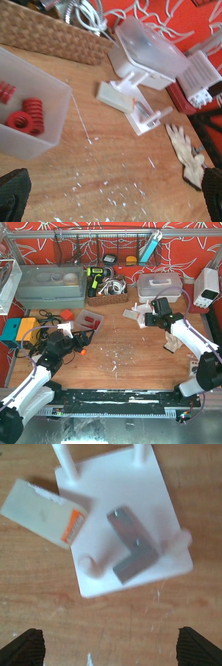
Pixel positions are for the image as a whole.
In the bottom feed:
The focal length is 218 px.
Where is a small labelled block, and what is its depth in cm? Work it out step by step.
Location: (44, 514)
Endpoints: (33, 532), (53, 494)
Size in pixels = √((53 − 33)² + (532 − 494)²) = 43 px
Real size ≈ 4.7 cm
Depth = focal length × real size ÷ size in pixels = 218 × 4.7 ÷ 43 = 23.8 cm
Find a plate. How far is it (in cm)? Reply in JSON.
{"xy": [151, 502], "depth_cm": 24.1}
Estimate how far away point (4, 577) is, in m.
0.253
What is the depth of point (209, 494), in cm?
25.4
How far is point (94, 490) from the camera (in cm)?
25.1
